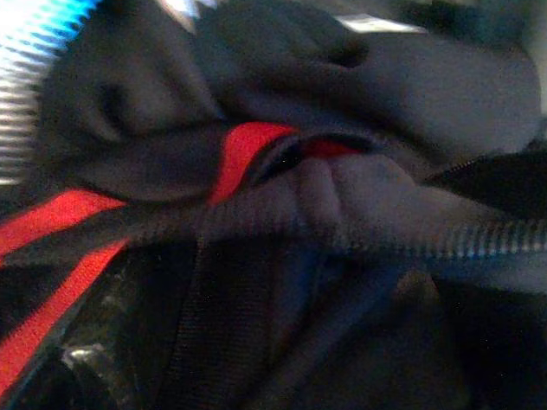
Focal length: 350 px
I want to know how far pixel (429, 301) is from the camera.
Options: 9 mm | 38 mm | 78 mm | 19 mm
78 mm

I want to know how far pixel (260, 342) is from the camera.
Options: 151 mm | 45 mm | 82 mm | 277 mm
82 mm

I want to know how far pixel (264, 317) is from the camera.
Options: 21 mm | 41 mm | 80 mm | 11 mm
80 mm

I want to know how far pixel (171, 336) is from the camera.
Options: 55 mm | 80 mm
80 mm

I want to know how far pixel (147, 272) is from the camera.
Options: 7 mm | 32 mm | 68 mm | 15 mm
68 mm

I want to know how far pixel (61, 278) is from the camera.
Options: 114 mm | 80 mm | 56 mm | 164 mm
80 mm

